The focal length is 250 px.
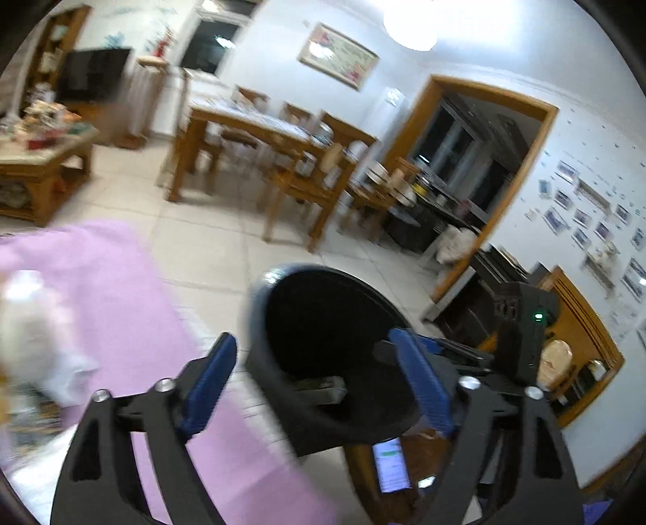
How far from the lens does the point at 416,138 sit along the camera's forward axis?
10.922 ft

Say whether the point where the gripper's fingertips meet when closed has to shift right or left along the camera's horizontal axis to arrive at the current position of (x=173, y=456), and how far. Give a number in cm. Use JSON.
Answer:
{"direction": "left", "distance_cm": 3.7}

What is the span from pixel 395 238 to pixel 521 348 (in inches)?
127.70

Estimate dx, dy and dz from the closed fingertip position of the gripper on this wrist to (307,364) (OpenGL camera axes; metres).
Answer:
(-0.022, -0.153, -0.353)

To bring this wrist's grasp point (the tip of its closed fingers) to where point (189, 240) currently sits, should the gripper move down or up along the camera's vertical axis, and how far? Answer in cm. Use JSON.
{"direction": "up", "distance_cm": 23.8}

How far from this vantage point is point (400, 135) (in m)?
3.236

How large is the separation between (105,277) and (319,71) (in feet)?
11.863

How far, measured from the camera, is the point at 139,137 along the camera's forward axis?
2.130 metres

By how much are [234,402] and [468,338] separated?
1.528 meters

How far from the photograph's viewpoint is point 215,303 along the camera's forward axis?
1.194 m

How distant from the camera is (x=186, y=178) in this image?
6.786 ft

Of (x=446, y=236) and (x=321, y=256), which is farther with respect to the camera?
(x=446, y=236)

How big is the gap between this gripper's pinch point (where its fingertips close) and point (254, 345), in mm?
126

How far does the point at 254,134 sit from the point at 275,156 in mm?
1417

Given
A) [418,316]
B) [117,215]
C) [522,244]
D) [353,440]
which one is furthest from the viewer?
[418,316]

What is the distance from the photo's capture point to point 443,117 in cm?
350.5

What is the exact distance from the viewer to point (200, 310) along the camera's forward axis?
1.108 m

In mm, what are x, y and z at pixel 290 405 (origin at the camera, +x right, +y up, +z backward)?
(-25, -117, -197)

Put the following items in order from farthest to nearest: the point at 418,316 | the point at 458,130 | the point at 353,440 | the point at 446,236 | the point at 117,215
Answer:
the point at 458,130 > the point at 446,236 > the point at 418,316 > the point at 117,215 > the point at 353,440

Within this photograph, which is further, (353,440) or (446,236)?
(446,236)

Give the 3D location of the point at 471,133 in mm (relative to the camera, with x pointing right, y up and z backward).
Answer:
(3006, 2734, -3709)

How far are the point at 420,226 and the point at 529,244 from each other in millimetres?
1706

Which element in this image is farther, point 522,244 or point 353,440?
point 522,244

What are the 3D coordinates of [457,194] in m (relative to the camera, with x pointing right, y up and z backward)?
(2.996, 1.682, -4.658)

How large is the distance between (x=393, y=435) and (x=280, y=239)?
1859 millimetres

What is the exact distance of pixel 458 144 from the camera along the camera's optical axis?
12.966 ft

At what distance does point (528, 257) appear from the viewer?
56.38 inches
